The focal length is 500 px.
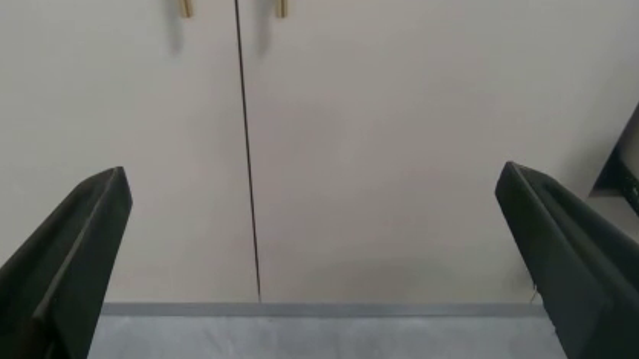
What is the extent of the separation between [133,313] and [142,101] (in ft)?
1.49

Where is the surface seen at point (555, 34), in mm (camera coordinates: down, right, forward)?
(-130, 210, 469)

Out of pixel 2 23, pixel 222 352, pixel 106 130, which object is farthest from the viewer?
pixel 222 352

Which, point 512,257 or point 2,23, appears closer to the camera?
point 2,23

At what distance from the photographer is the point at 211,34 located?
0.45m

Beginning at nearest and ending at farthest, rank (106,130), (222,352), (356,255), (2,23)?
(2,23)
(106,130)
(356,255)
(222,352)

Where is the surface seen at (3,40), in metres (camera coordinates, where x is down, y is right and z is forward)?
(-0.127, -0.288, 0.436)

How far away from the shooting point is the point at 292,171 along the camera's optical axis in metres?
0.56

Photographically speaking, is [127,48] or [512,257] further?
[512,257]

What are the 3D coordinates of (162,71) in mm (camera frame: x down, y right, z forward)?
(-103, -149, 466)

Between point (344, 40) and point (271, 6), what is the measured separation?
72 millimetres

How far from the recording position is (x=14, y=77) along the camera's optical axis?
46.0 centimetres

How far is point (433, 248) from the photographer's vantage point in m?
0.65

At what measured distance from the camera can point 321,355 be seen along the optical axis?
766 millimetres

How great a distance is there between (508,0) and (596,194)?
285mm

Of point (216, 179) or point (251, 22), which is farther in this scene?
point (216, 179)

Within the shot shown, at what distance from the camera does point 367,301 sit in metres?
0.72

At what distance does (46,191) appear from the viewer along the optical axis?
0.56 metres

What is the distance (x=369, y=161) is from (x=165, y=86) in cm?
22.6

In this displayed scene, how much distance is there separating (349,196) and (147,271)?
295 millimetres

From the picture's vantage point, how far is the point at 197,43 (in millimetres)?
450

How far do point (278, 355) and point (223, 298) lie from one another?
0.457 feet

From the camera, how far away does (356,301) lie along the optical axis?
0.72 metres
